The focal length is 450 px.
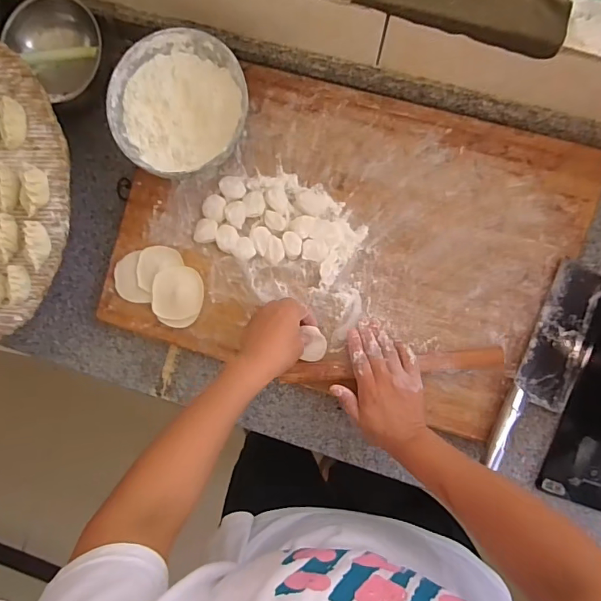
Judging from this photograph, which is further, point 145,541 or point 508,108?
point 508,108

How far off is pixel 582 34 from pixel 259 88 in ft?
1.18

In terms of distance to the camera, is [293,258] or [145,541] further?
[293,258]

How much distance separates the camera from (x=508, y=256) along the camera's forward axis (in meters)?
0.61

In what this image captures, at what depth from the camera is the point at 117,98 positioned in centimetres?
58.8

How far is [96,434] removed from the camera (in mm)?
1899

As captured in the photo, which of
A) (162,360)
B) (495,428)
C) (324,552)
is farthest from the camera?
(162,360)

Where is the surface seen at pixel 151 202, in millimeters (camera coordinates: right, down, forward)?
(-210, -131, 638)

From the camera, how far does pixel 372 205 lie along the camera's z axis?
0.63 m

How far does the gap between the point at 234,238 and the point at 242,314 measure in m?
0.10

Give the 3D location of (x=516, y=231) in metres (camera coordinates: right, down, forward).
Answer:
(0.267, -0.081, 0.614)

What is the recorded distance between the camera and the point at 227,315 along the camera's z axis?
0.62 meters

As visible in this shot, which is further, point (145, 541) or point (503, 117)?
point (503, 117)

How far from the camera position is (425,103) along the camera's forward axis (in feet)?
2.08

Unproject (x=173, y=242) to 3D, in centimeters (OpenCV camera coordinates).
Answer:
(-17.8, -7.6, 63.0)

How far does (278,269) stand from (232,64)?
24.9cm

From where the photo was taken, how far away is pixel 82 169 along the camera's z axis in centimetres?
67.2

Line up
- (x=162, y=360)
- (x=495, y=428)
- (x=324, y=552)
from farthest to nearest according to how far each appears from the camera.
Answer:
1. (x=162, y=360)
2. (x=495, y=428)
3. (x=324, y=552)

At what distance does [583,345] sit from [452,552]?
0.31 meters

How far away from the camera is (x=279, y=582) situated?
1.035 feet

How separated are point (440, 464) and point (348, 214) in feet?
1.09

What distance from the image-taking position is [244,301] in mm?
622

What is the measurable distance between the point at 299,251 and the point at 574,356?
0.38m
